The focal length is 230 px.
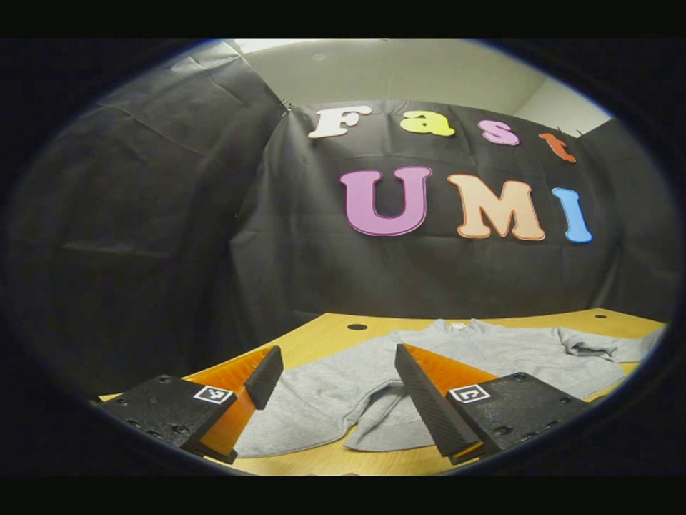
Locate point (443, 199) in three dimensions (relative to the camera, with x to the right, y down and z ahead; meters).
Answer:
(0.340, -0.227, 0.702)

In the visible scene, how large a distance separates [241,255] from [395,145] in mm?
750

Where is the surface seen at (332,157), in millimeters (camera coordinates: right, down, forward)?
(-40, -439, 802)

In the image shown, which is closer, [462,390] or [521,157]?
[462,390]

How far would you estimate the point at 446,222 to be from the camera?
0.693 meters

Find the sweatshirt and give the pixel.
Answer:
(456, 350)

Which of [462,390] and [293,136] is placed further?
[293,136]

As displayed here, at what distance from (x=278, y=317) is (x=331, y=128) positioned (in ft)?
2.903

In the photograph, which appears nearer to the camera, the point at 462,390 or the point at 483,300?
the point at 462,390

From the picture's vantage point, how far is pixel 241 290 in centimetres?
78.5

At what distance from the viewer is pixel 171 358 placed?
1.611ft

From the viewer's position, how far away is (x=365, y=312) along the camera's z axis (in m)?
0.747

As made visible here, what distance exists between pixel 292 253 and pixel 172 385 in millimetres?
755

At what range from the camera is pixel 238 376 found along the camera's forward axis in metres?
0.091

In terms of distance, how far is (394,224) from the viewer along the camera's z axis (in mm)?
732

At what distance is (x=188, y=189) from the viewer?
0.536 meters

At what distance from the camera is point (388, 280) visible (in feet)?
2.415

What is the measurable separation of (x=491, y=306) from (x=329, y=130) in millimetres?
987

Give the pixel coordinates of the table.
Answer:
(328, 336)
